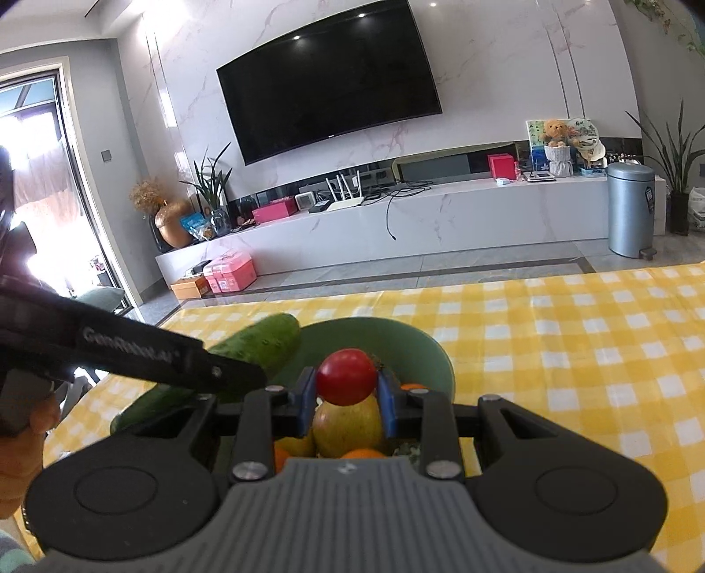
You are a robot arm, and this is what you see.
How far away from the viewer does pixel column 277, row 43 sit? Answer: 142.4 centimeters
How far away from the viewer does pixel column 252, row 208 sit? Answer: 216.0 centimeters
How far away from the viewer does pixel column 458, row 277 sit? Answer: 135.6 centimeters
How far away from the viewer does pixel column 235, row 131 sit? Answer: 177.6 centimeters
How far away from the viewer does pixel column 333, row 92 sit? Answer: 150.9 centimeters
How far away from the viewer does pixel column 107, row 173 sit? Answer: 201.8 centimeters
